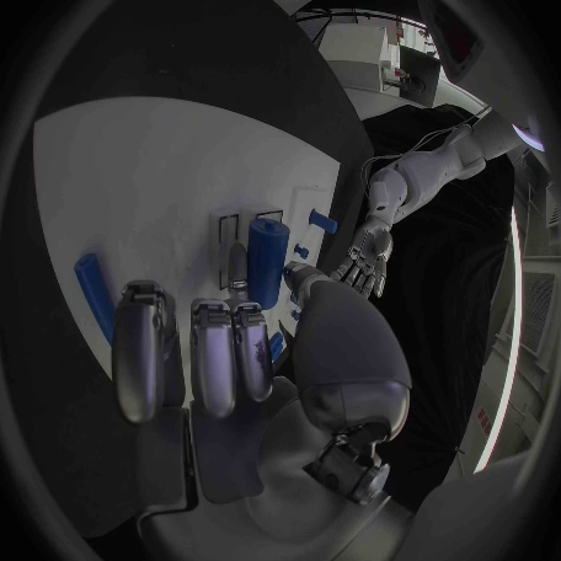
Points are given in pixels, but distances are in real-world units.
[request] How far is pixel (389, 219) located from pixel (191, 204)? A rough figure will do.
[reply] Approximately 39 cm.
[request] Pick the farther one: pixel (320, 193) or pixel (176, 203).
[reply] Pixel (320, 193).
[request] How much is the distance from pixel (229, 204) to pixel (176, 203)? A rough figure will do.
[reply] Approximately 5 cm.
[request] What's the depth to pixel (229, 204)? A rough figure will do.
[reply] Approximately 14 cm.
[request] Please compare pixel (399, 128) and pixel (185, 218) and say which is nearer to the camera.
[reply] Pixel (185, 218).
